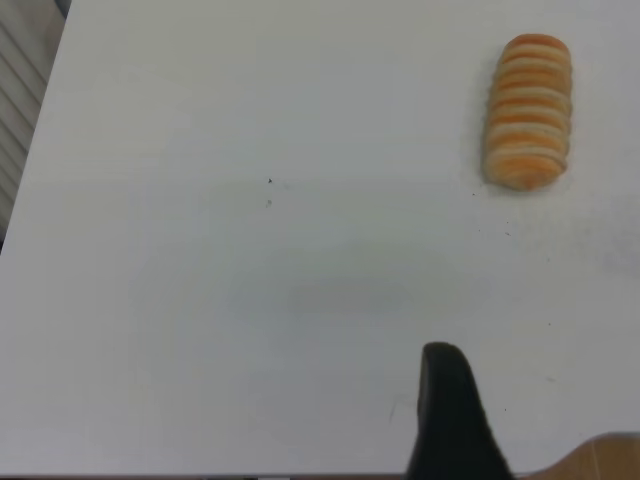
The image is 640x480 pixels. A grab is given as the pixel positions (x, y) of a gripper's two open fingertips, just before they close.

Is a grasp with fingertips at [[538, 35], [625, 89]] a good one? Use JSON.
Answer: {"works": false, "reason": "slips"}

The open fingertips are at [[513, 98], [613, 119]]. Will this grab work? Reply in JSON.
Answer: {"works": false, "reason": "finger_hits_object"}

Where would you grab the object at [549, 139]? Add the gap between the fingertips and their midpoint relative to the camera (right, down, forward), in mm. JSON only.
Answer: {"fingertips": [[474, 110], [580, 124]], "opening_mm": 85, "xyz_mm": [165, -108, 511]}

